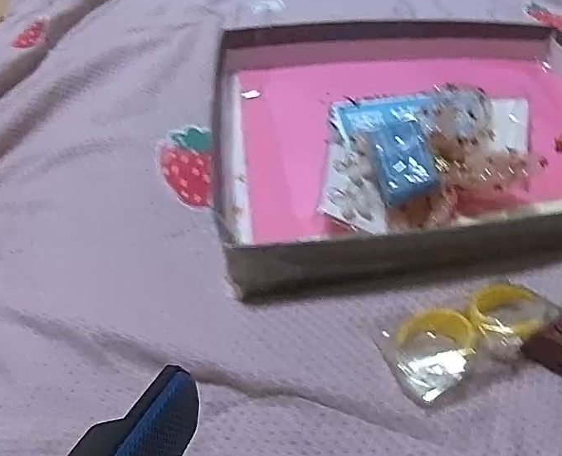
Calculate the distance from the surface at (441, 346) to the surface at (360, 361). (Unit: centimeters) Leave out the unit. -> 3.9
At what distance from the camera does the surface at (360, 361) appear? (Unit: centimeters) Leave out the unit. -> 22.9
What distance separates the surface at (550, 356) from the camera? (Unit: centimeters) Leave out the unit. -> 21.2
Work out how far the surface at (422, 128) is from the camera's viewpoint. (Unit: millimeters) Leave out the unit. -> 273
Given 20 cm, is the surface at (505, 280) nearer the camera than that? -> no
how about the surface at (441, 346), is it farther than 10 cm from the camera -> yes
